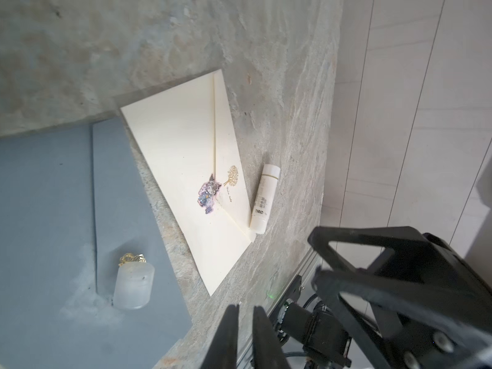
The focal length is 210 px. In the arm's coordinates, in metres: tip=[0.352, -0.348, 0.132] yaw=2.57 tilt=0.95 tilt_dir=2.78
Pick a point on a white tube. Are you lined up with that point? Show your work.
White tube: pixel (271, 171)
Going straight down, the gripper lands at: (120, 239)
Error right in the picture ~ 0.210 m
Error up in the picture ~ 0.020 m
Picture right, in the arm's axes = (cos(yaw), sin(yaw)) = (cos(2.57), sin(2.57)) = (-0.841, 0.541)
Picture up, in the arm's axes = (-sin(yaw), cos(yaw)) = (-0.541, -0.841)
Move = error right * picture right + error up * picture up = 0.210 * (-0.841, 0.541) + 0.020 * (-0.541, -0.841) = (-0.187, 0.097) m
Target = tip + move = (0.352, -0.348) + (-0.187, 0.097) = (0.165, -0.251) m
Distance to move = sqrt((-0.187)**2 + 0.097**2) = 0.211 m
Lined up (within 0.02 m)? 0.211 >= 0.02, so no
